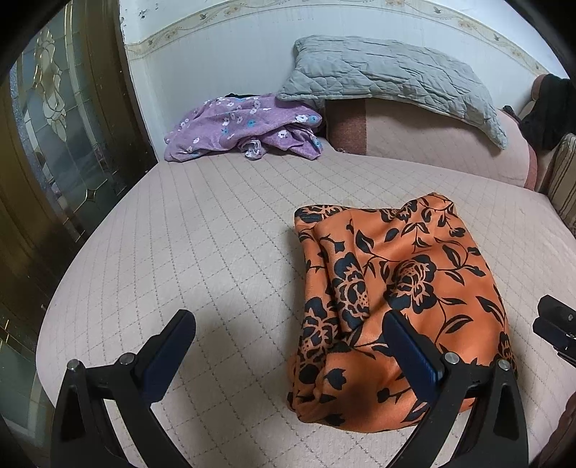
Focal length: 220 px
sensor-to-point [179, 136] distance (centimetres) ... 54.8
depth at point [293, 421] (centimetres) ... 14.6
point [406, 184] camera range (centimetres) ... 38.3
deeper object, point [204, 151] vs point [250, 286] ... point [204, 151]
distance camera to point [206, 218] (centimetres) ... 35.0
